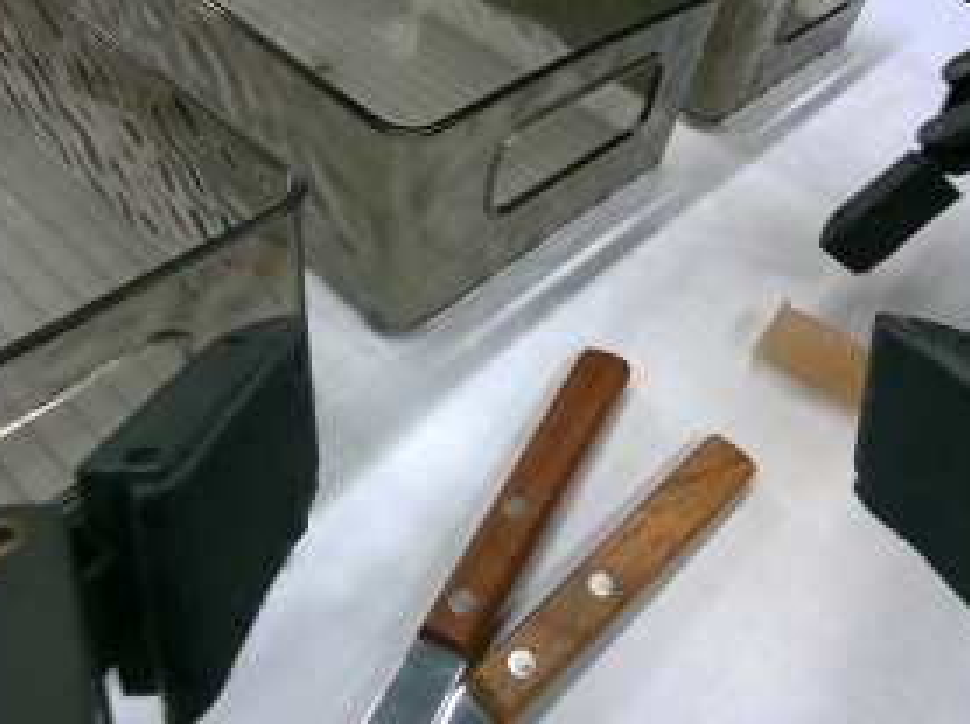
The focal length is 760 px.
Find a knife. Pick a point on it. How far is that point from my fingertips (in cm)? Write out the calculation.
Where the fingertips would meet: pixel (589, 355), depth: about 11.4 cm
Knife: pixel (456, 631), depth: about 16.4 cm
Ahead = object depth - fingertip depth = 16.4 - 11.4 = 5.0 cm
Right of the fingertips: about -2.4 cm
Down from the fingertips: about 6.3 cm
Straight-line distance = sqrt(ahead^2 + right^2 + down^2) = sqrt(5.0^2 + (-2.4)^2 + 6.3^2) = 8.4 cm
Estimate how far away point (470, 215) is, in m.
0.217
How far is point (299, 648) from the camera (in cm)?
16.9
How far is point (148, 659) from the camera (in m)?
0.068
